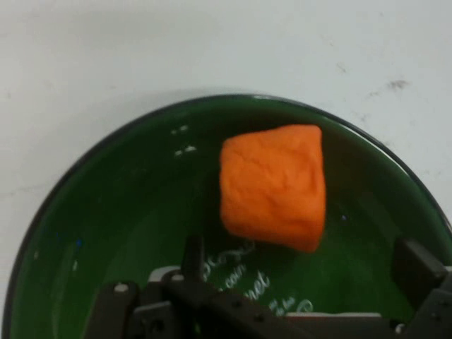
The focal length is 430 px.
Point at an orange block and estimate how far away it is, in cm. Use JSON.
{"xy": [272, 179], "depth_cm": 18.1}
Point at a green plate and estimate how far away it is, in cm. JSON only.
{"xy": [118, 217], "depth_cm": 23.3}
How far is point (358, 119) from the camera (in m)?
0.250
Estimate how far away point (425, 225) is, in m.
0.213
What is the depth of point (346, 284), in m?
0.227
